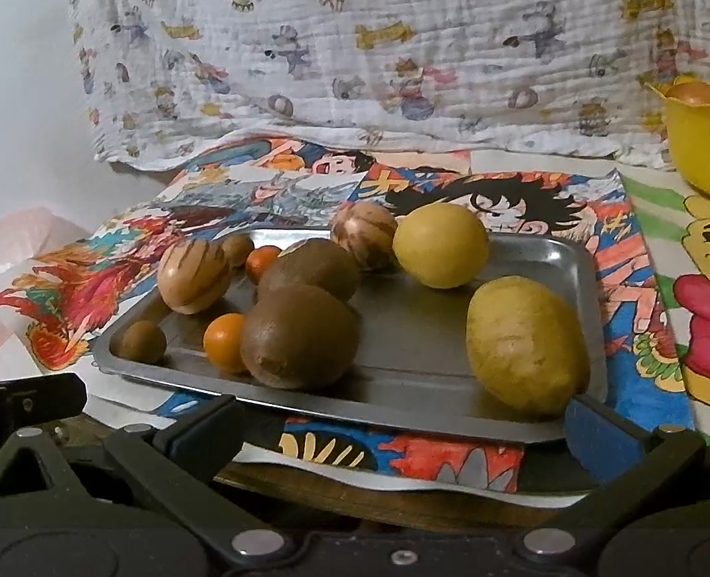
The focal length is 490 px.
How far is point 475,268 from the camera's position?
31.0cm

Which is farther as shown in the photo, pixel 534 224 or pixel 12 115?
pixel 12 115

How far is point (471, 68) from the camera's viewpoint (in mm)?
526

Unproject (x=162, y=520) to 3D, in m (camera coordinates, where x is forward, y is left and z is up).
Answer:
(0.059, 0.027, -0.031)

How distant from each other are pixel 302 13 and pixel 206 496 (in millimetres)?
611

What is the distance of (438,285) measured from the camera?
318 mm

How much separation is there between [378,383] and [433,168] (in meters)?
0.353

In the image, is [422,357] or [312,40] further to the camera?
[312,40]

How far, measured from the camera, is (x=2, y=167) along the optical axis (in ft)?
3.256

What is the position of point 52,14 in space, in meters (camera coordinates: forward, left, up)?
(0.710, 0.592, 0.507)

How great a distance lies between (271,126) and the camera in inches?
25.67

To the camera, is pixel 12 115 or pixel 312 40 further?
pixel 12 115

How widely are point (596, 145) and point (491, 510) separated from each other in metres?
0.478

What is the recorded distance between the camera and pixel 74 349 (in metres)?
0.330

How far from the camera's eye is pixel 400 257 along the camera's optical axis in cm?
32.6

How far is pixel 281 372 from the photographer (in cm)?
22.9

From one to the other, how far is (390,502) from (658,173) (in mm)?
469

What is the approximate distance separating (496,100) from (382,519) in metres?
0.492

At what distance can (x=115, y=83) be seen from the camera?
0.714m

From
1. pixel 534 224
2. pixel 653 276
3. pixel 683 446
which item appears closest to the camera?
pixel 683 446

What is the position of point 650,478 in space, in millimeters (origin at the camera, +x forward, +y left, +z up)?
(65, -46, -31)

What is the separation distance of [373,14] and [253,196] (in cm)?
25.7

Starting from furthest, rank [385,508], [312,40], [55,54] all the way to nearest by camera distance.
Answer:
[55,54] → [312,40] → [385,508]
